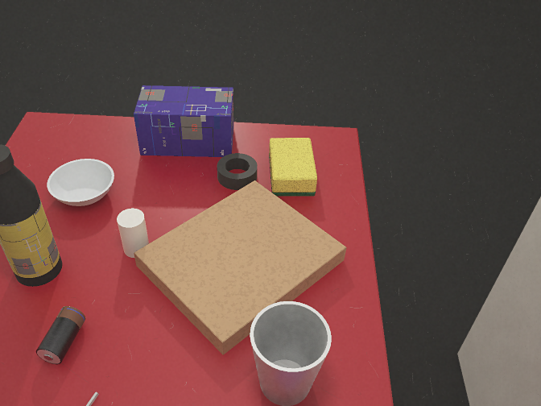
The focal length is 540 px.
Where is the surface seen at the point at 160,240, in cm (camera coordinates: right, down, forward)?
(-12.3, 4.2, 59.6)

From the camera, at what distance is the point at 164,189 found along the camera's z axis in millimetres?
692

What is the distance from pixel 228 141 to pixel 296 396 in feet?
1.20

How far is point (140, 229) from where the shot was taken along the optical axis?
582mm

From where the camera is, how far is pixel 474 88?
206.9 cm

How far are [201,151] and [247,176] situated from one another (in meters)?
0.09

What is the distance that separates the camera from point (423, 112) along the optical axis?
194.0 centimetres

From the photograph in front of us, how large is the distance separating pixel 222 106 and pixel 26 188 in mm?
291

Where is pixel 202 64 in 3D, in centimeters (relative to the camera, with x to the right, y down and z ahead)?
(-27.2, -55.5, 213.5)

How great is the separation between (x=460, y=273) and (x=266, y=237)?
3.127 ft

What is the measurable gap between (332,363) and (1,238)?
0.35 meters

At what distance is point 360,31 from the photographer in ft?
7.83

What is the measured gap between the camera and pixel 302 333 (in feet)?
1.61

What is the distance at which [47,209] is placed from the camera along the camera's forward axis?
657 mm

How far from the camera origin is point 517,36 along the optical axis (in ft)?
7.84

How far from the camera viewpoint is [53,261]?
0.57m

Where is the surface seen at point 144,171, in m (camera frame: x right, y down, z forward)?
(-0.170, -0.042, 0.715)
